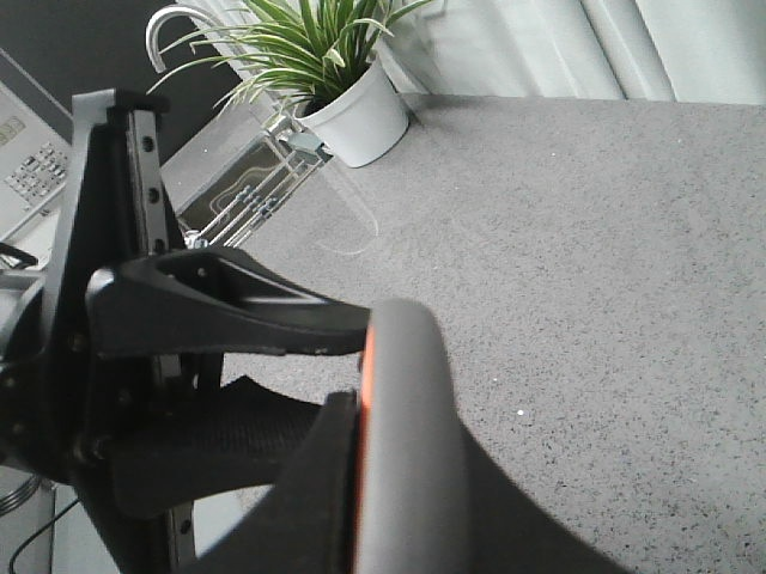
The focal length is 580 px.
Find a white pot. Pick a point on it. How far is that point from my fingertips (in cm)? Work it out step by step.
Where the fingertips would meet: pixel (391, 433), depth ≈ 11.7 cm
White pot: pixel (348, 108), depth ≈ 97.6 cm
Ahead = object depth - fingertip depth = 97.6 - 11.7 = 85.9 cm
Right of the fingertips ≈ -6.5 cm
Down from the fingertips ≈ -30.8 cm
Distance = √(ahead² + right² + down²) = √(85.9² + (-6.5)² + (-30.8)²) = 91.5 cm
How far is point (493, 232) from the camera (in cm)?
66.8
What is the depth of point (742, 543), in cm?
32.9
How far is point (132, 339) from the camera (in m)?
0.169
